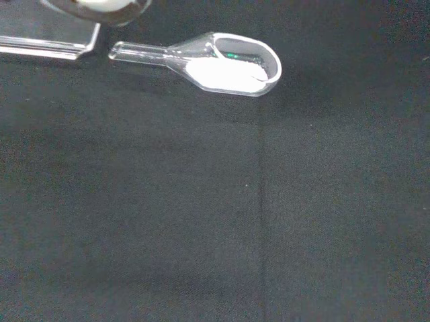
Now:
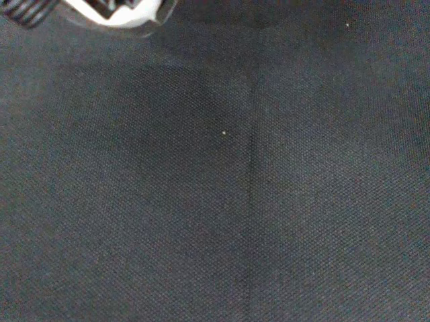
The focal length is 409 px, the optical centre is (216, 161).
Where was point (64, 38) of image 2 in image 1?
[153, 127]
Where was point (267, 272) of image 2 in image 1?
[273, 258]
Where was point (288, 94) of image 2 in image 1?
[281, 161]
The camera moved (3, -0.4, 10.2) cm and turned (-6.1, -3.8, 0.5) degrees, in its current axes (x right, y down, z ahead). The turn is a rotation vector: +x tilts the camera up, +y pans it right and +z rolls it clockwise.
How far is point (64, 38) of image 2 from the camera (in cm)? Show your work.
Same point in image 1: (153, 127)
Lens distortion: small
With the camera's turn undone = (153, 127) rotated by (6.1, 3.8, -0.5) degrees = (179, 83)
Disparity in x = 179 - 64 = 115 px
Pixels from centre = 179 - 216 = -37 px
Depth = (focal length * move right - pixels from centre * move ahead) / disparity = (409 * 3 - (-37) * 10.2) / 115 = (1227 - (-377.4)) / 115 = 1604.4 / 115 = 14.0 cm
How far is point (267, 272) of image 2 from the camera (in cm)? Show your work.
Same point in image 1: (273, 258)
Lens distortion: small
With the camera's turn undone = (273, 258) rotated by (6.1, 3.8, -0.5) degrees = (300, 213)
Disparity in y = 213 - 272 = -59 px
Pixels from centre = 213 - 161 = 52 px
Depth = (focal length * move down - pixels from centre * move ahead) / disparity = (409 * (-0.4) - 52 * 10.2) / (-59) = (-163.6 - 530.4) / (-59) = -694 / (-59) = 11.8 cm
